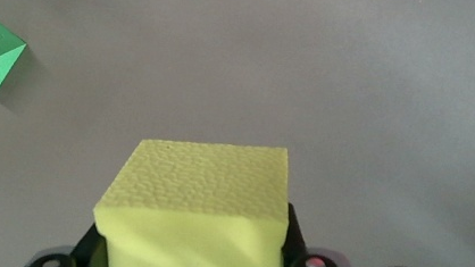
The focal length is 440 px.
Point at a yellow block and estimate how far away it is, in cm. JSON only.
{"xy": [191, 217], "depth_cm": 12.6}
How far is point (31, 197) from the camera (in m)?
0.48
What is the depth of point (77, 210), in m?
0.48
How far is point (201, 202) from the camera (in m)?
0.13
